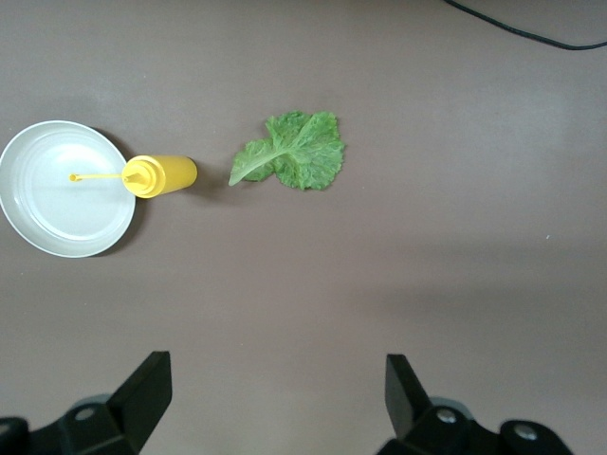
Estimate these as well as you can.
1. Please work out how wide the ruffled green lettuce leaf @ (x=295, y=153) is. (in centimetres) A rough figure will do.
14 cm.
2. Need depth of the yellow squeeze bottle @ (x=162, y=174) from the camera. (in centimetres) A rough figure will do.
41 cm.
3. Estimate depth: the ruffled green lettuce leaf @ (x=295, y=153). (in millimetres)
517 mm.
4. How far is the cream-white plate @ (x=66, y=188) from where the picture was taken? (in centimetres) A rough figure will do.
55 cm.
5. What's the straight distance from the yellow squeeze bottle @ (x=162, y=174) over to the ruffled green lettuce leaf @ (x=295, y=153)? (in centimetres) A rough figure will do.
19 cm.
